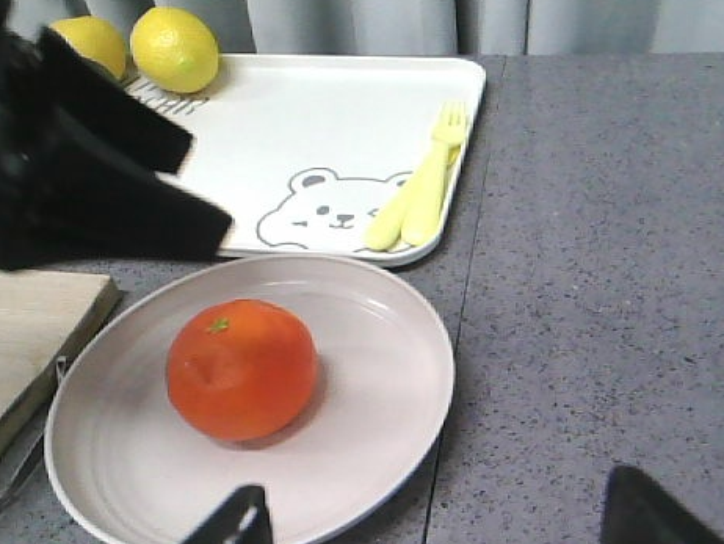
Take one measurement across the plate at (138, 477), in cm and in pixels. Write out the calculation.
True size ≈ 19.2 cm
Opposite edges: (51, 410), (450, 401)
Size in pixels = √((450 − 51)² + (410 − 401)²) = 399 px
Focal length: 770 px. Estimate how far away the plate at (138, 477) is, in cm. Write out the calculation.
Distance from the camera = focal length × true size ÷ size in pixels = 770 × 19.2 ÷ 399 = 37.1 cm
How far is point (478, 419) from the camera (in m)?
0.379
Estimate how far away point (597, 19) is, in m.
0.644
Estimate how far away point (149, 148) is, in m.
0.291
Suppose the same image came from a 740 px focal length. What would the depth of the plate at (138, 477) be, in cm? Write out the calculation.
Distance from the camera = focal length × true size ÷ size in pixels = 740 × 19.2 ÷ 399 = 35.6 cm
